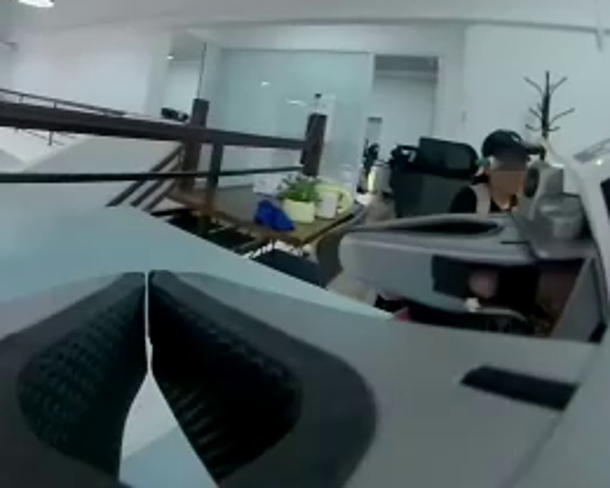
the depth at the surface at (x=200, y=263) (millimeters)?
Estimated at 823 millimeters.

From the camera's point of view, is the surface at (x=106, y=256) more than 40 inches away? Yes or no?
No

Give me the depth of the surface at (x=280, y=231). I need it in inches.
About 53.4 inches from the camera.

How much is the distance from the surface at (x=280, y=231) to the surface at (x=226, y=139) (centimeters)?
They're about 79.7 centimeters apart.

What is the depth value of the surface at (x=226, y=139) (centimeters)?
I'd estimate 187.6 centimeters.

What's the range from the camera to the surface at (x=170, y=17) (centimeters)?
Depth: 369.1 centimeters.

